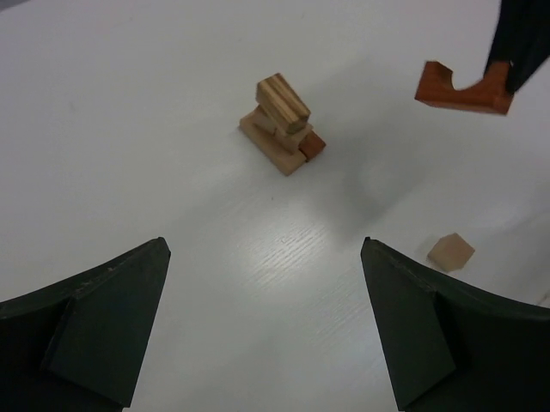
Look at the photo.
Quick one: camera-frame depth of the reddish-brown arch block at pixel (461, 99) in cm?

23.7 centimetres.

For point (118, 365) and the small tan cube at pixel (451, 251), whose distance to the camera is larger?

The small tan cube at pixel (451, 251).

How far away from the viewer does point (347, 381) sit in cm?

34.0 centimetres.

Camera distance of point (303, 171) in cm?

41.0 centimetres.

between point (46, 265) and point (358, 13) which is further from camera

Point (358, 13).

